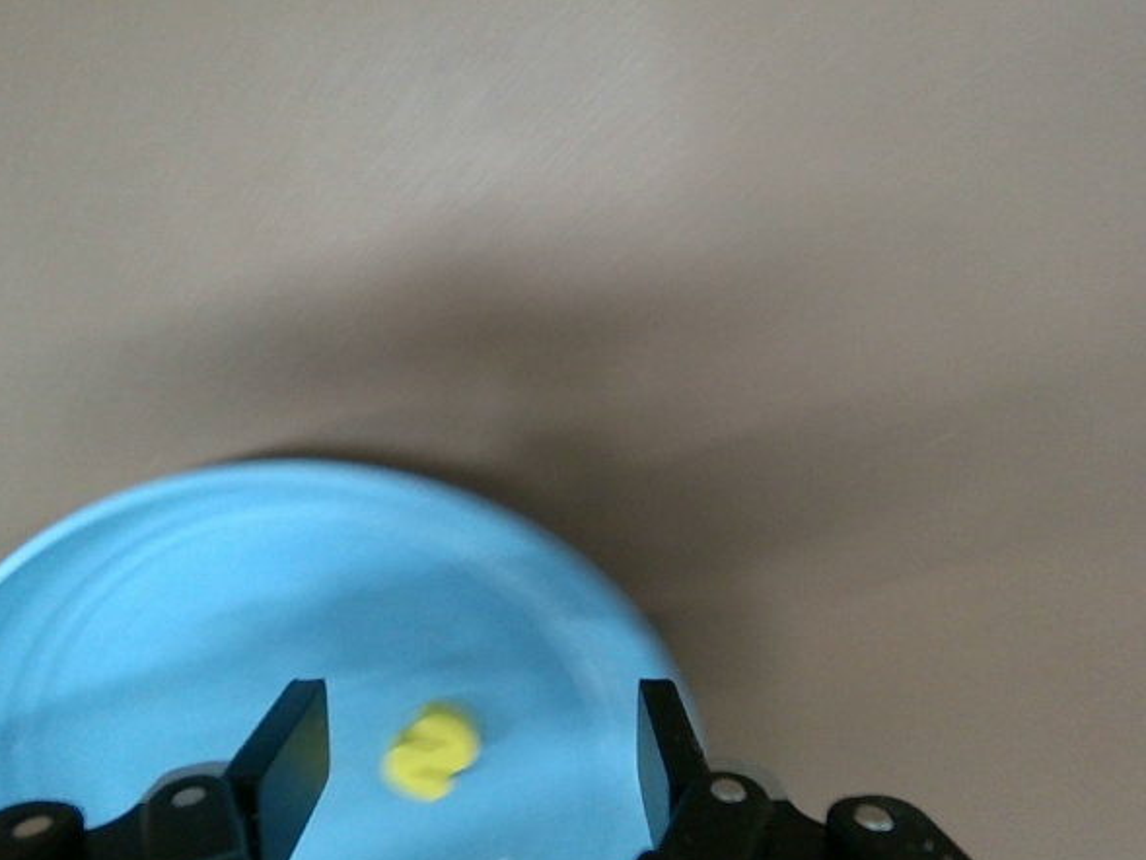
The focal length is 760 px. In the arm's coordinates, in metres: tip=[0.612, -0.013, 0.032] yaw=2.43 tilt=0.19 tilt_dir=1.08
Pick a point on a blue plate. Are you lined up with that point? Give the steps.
Blue plate: at (119, 656)
Going straight down, the gripper lands at: (484, 636)
Gap right in the image ≈ -0.092 m
Gap up in the image ≈ -0.002 m
Image right, in the arm's axes = (cos(yaw), sin(yaw)) = (cos(2.43), sin(2.43)) = (-0.757, 0.653)
Image up, in the arm's axes = (-sin(yaw), cos(yaw)) = (-0.653, -0.757)
Move = gap right × image right + gap up × image up = -0.092 × (-0.757, 0.653) + (-0.002) × (-0.653, -0.757) = (0.071, -0.059) m
New position = tip + move = (0.612, -0.013) + (0.071, -0.059) = (0.683, -0.072) m
Distance to move = √(0.071² + (-0.059)²) = 0.092 m
Lined up (within 0.02 m)? 0.092 ≥ 0.02, so no
